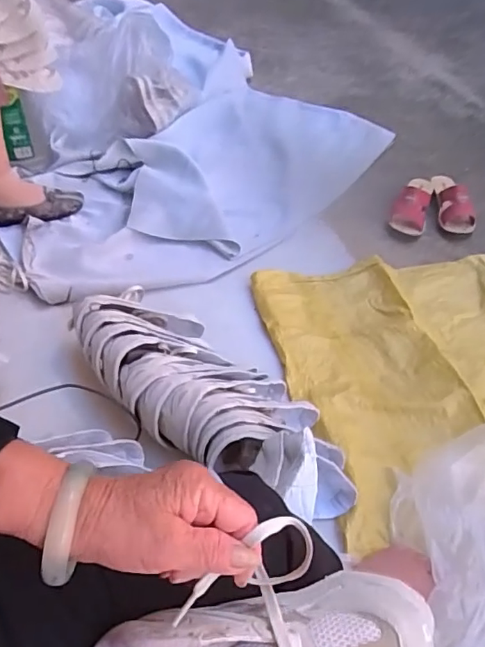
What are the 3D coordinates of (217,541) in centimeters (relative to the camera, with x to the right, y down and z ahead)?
(-1.4, 12.1, 28.0)

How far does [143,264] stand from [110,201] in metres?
0.25

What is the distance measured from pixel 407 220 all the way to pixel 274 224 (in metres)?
0.32

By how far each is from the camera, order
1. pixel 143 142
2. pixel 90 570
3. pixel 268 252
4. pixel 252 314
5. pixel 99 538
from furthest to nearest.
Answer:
pixel 143 142, pixel 268 252, pixel 252 314, pixel 90 570, pixel 99 538

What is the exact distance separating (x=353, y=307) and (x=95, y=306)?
50.3 cm

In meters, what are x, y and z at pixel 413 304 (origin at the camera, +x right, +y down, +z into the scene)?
(0.354, -0.036, 1.083)

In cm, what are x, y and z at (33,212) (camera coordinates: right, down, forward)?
(-48.4, -25.3, 124.2)

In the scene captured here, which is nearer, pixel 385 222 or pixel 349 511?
pixel 349 511

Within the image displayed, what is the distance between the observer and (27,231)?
1203 mm

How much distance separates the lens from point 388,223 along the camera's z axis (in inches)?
50.36

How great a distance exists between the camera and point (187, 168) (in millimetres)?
1355

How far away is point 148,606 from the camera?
337 mm

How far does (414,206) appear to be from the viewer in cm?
126.6

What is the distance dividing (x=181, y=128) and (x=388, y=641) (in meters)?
1.35

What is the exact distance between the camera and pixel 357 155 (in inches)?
60.16

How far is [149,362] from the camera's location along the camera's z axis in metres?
0.82

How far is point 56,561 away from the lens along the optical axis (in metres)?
0.26

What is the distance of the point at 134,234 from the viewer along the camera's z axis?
120.1 cm

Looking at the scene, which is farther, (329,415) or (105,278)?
(105,278)

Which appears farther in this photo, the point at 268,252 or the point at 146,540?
the point at 268,252

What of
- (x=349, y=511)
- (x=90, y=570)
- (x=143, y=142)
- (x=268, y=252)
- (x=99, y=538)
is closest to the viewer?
(x=99, y=538)

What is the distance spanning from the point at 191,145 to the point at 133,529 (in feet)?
4.13

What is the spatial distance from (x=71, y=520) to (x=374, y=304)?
88.6 centimetres
